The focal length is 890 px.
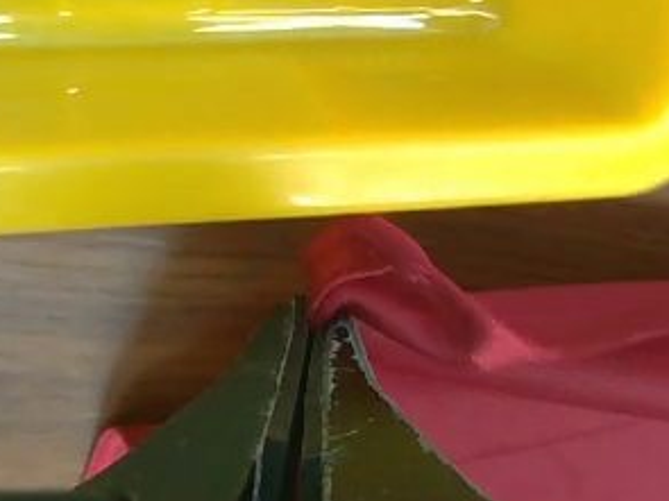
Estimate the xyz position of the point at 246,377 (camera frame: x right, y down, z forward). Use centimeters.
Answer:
(-1.1, 1.5, 11.1)

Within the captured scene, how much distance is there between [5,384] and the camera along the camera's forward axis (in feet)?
0.636

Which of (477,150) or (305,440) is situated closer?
(305,440)

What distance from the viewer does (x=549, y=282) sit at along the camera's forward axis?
8.49 inches

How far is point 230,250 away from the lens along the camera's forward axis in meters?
0.193

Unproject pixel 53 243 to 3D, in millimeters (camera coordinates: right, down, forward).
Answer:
(-58, -2, 184)

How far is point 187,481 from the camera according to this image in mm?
81

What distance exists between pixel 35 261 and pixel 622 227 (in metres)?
0.136

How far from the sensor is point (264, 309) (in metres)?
0.200

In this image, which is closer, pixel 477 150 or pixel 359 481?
pixel 359 481

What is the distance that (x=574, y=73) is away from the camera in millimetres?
153

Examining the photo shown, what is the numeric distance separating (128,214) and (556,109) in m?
0.067

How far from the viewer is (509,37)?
0.581 feet

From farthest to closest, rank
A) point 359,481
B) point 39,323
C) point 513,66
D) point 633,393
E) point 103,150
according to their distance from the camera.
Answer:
point 633,393, point 39,323, point 513,66, point 103,150, point 359,481

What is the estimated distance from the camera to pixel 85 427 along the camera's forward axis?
0.202 meters

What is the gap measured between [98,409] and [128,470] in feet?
0.403

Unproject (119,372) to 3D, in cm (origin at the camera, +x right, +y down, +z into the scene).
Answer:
(-4.7, 2.7, 19.8)

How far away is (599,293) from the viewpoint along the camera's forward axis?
0.215 metres

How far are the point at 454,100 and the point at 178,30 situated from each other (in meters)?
0.060

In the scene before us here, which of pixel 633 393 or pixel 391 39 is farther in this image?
pixel 633 393

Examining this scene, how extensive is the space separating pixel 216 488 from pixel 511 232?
0.462ft

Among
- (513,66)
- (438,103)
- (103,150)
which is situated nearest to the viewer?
(103,150)

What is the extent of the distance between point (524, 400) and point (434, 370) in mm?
30
